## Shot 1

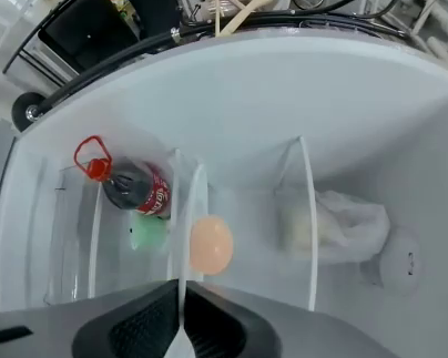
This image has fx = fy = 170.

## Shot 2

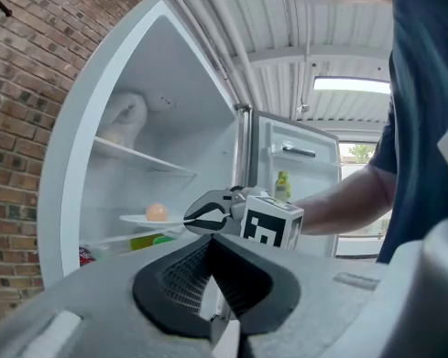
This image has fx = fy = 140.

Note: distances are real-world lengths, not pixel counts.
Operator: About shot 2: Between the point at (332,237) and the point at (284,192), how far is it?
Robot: Around 36.5 centimetres
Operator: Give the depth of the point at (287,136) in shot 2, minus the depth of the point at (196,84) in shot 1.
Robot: 33.5 centimetres
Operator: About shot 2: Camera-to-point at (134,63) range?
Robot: Around 22.9 centimetres
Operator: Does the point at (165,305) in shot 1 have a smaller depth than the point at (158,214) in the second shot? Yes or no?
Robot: Yes
